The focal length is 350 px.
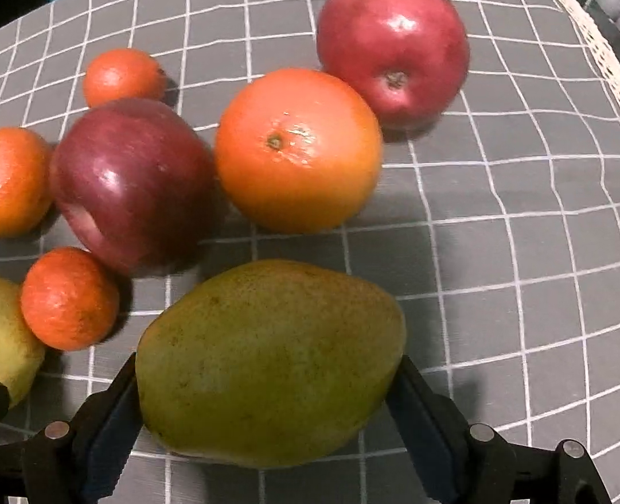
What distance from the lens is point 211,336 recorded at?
0.083 m

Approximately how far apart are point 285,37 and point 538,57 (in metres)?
0.171

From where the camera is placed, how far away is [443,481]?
63mm

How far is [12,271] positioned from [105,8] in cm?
19.9

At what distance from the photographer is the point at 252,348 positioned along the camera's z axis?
0.081 meters

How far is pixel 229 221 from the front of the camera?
15.9 centimetres

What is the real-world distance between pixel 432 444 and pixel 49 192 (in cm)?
19.0

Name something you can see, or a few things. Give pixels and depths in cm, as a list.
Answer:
- green mango [270, 362]: 8.0 cm
- red apple [394, 46]: 11.6 cm

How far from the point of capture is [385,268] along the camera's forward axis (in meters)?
0.152

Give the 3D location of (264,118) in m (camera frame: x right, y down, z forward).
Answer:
(-0.015, -0.045, 0.114)

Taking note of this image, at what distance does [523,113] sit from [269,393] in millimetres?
199

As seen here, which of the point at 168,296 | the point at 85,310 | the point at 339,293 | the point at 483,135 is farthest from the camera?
the point at 483,135

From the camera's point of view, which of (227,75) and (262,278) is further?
(227,75)

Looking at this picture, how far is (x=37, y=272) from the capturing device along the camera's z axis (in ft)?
0.366

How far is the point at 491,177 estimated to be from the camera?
162mm

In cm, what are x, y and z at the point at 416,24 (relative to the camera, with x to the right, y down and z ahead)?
(4.3, -8.6, 11.0)

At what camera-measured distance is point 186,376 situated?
0.080 m

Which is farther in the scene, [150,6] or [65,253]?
[150,6]
